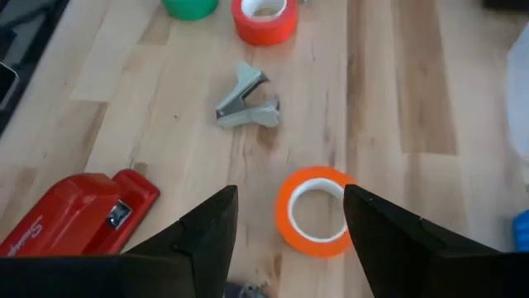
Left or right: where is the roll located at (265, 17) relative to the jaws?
left
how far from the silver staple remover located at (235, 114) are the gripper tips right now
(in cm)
approx. 12.8 centimeters
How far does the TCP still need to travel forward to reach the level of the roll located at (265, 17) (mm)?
approx. 180 millimeters
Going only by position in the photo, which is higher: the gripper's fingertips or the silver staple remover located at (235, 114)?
the silver staple remover located at (235, 114)
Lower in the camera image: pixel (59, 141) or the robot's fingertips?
the robot's fingertips
